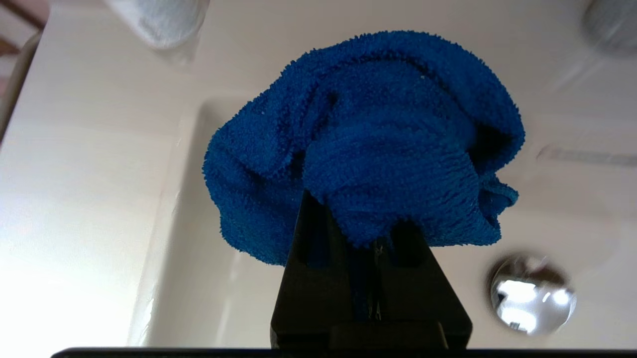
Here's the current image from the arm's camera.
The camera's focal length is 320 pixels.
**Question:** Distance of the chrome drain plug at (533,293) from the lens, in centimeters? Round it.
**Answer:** 30 centimeters.

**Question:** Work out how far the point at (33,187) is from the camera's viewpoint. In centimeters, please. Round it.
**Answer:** 35 centimeters.

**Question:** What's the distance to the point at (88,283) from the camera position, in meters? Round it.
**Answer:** 0.32 meters.

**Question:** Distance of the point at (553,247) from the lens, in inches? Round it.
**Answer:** 12 inches.

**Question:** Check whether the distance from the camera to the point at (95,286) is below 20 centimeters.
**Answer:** No.

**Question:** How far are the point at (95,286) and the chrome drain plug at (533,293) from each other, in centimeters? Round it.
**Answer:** 42 centimeters.

